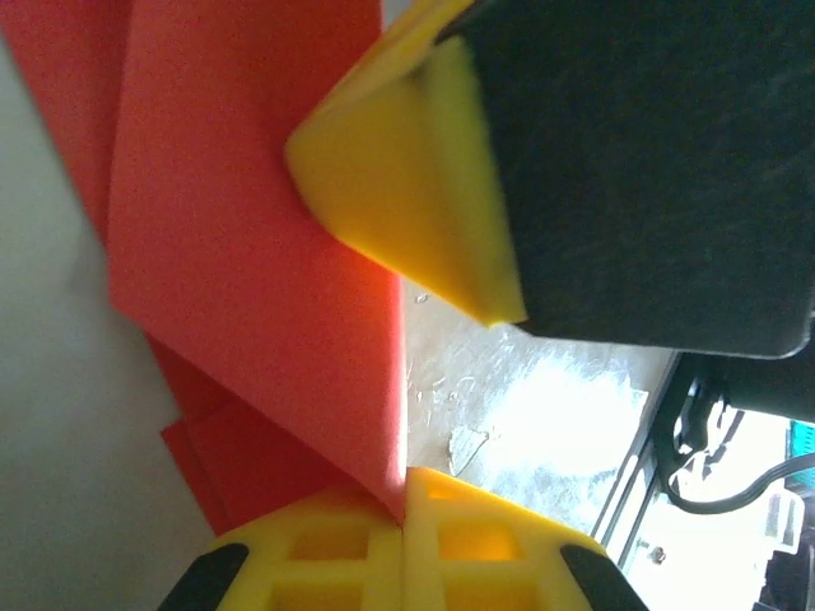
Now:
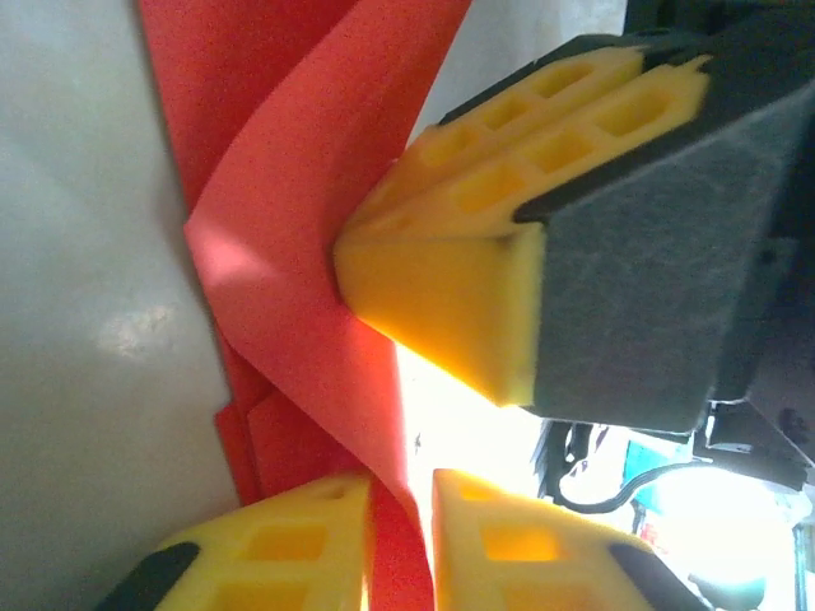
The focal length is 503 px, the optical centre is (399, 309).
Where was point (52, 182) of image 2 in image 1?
out of view
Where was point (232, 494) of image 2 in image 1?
[209, 523]
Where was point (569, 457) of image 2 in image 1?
[684, 448]
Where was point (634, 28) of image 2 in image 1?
out of view
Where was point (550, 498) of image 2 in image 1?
[667, 495]
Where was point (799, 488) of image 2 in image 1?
out of view
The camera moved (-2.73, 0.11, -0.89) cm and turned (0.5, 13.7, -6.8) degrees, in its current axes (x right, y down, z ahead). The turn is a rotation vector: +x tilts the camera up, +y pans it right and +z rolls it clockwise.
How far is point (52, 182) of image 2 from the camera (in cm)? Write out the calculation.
In image 1: out of view, so can't triangulate
Estimated depth ≈ 5.2 cm
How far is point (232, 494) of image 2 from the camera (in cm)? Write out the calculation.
In image 1: (209, 523)
Lens distortion: small
With the camera's turn undone = (209, 523) rotated by (-0.5, -13.7, 6.8) degrees = (24, 524)
Shift in x = 24 − 232 = -208 px
Pixels from centre = 24 − 399 = -375 px
Depth = (focal length × move right − pixels from centre × move ahead) ÷ shift = (503 × (-2.73) − (-375) × (-0.89)) ÷ (-208) = (-1373.19 − 333.75) ÷ (-208) = -1706.94 ÷ (-208) = 8.2 cm
